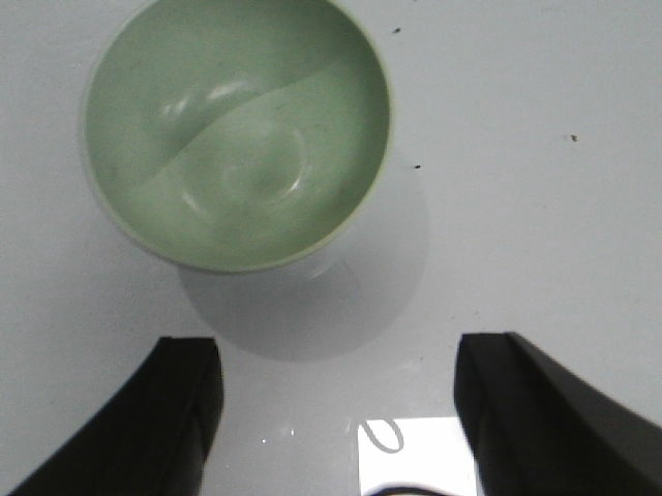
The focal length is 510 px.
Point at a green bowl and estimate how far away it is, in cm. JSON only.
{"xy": [238, 114], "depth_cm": 28.6}
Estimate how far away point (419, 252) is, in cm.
27.5
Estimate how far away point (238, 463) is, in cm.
25.2
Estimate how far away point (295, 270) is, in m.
0.272
